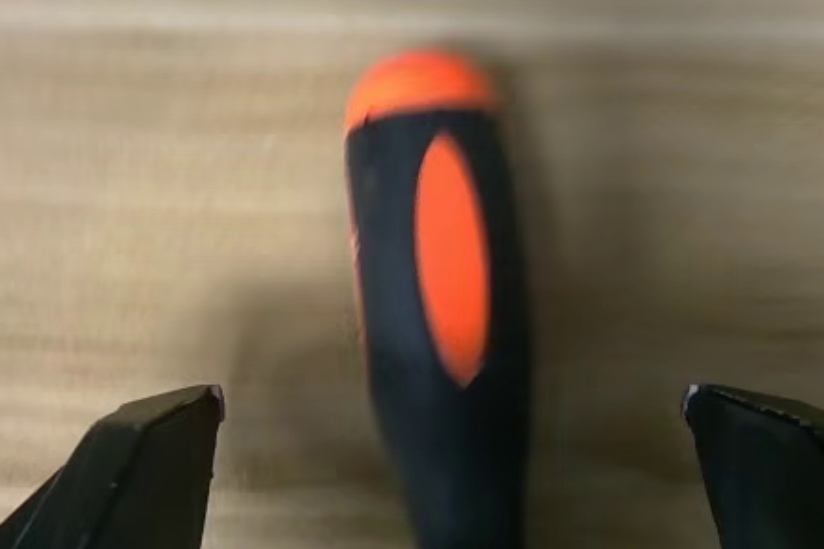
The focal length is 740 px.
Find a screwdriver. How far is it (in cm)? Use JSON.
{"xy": [440, 267], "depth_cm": 9.7}
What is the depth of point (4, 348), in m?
0.12
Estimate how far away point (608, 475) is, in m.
0.11
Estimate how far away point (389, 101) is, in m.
0.10
